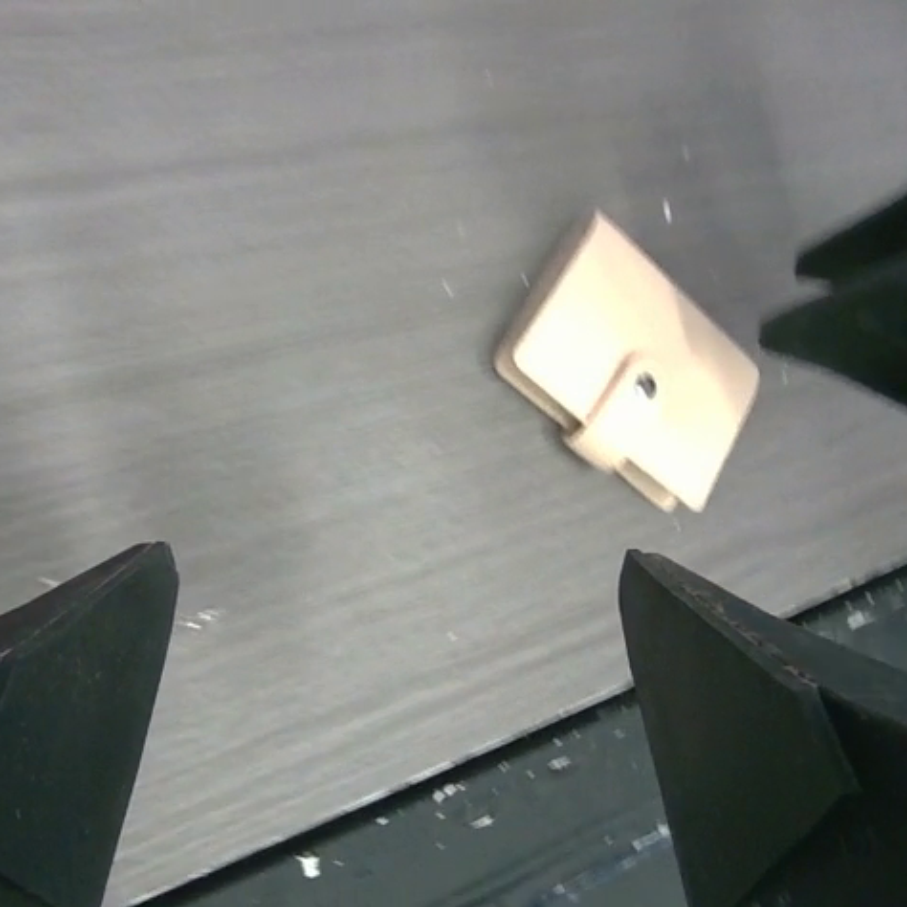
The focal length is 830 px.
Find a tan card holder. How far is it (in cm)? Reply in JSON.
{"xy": [626, 364], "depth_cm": 31.3}
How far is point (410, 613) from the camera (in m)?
0.30
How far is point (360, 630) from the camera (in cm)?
29.1
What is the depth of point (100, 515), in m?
0.26
